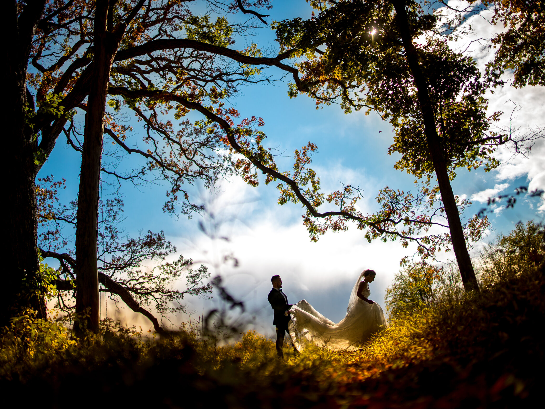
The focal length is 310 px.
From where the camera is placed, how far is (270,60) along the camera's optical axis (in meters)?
9.05

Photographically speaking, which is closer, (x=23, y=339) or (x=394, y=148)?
(x=23, y=339)

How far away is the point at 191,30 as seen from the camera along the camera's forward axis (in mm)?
10312

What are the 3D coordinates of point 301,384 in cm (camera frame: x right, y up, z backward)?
(19, -117, -202)

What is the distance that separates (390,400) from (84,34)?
1227 centimetres

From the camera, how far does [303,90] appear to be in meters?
10.1

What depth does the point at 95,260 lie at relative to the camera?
601 centimetres

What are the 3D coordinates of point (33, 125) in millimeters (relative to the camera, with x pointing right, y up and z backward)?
(-5614, 1862, -7276)

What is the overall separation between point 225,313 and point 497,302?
258cm

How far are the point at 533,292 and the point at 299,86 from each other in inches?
342

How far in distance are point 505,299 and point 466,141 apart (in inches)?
275

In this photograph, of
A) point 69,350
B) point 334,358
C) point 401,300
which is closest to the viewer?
point 69,350

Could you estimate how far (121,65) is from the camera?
10.5 meters

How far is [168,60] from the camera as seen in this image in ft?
34.9

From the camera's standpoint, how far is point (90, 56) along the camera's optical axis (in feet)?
29.1

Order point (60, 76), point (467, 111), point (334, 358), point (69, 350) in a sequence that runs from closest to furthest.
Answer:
point (69, 350)
point (334, 358)
point (467, 111)
point (60, 76)

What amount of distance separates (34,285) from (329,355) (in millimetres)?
5517

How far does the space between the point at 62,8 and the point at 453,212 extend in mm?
12989

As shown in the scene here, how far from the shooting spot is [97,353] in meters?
2.66

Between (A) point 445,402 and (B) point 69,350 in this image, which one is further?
(B) point 69,350

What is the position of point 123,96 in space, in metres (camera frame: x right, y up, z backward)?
(-4.72, 3.43, -9.83)

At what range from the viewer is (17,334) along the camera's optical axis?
474 cm

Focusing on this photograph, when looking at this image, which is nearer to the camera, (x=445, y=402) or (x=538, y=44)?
(x=445, y=402)
